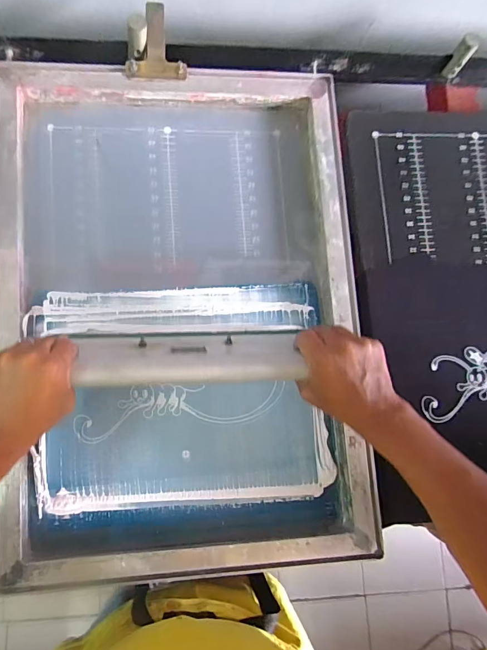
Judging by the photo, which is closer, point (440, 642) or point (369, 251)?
point (369, 251)

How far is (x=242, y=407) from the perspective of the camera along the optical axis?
1.662 ft

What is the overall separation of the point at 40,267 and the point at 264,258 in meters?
0.300

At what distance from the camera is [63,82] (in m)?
0.535

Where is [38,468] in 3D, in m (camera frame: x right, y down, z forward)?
(-0.250, 0.177, 0.416)

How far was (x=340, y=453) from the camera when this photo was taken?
1.663 ft

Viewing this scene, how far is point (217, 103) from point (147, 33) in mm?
122

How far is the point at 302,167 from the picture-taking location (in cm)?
61.3

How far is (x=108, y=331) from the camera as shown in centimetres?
47.5

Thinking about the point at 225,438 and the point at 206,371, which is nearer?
the point at 206,371

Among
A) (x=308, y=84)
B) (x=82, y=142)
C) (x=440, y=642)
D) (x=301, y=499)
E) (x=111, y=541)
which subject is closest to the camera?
(x=111, y=541)

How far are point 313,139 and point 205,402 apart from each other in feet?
1.296

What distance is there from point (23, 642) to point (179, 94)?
146.3cm

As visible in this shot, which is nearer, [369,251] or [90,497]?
[90,497]

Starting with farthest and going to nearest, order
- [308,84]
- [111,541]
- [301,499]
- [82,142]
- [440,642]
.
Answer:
[440,642]
[308,84]
[82,142]
[301,499]
[111,541]

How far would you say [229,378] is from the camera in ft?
1.374

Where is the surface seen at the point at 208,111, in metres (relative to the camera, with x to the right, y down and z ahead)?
(-0.058, -0.293, 0.599)

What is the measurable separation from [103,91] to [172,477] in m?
0.520

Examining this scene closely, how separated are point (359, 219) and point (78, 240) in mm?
397

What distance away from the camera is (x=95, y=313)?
48.8 centimetres

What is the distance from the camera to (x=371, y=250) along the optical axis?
60.5cm

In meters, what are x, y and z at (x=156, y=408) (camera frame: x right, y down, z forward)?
(-0.114, 0.111, 0.473)

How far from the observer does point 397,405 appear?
408 mm
